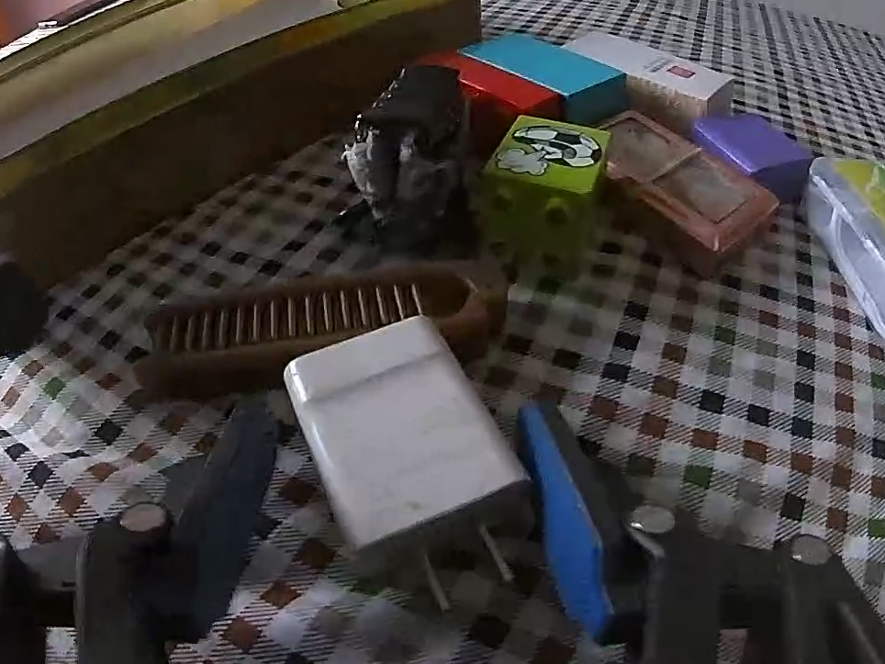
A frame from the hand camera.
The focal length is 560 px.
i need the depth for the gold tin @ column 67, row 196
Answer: I'd say 170 millimeters.
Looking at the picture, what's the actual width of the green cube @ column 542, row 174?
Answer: Probably around 31 millimeters.
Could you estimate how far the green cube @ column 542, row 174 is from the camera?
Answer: It's 144 millimeters away.
